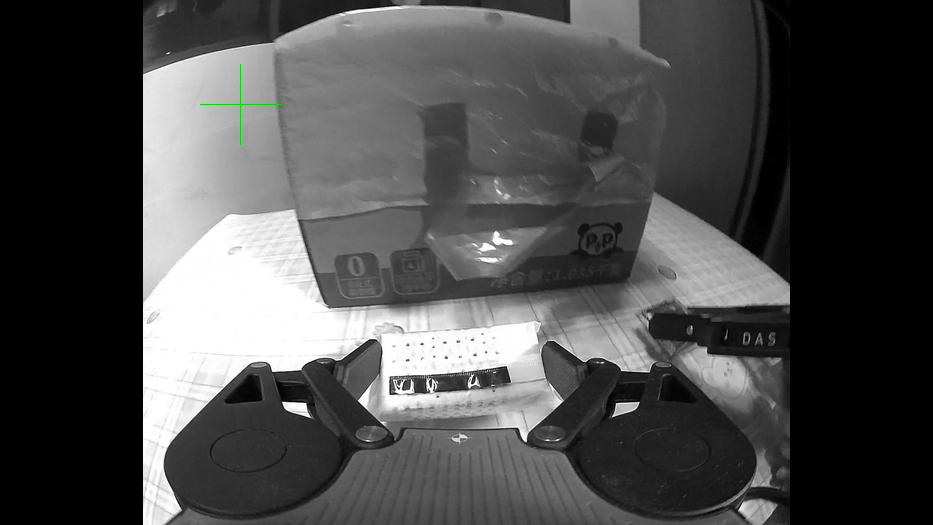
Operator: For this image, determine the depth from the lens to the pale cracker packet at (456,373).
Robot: 13.2 cm.
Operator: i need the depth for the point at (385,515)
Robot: 3.6 cm.
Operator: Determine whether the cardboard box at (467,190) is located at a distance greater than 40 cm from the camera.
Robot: No.
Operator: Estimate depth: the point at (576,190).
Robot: 20.2 cm.
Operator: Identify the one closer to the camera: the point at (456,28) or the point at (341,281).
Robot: The point at (456,28).
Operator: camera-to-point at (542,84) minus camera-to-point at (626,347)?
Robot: -4.0 cm.
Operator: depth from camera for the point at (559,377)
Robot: 11.3 cm.
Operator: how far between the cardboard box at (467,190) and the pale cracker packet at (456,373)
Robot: 12.0 cm.
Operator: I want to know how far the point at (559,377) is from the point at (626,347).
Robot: 12.1 cm.
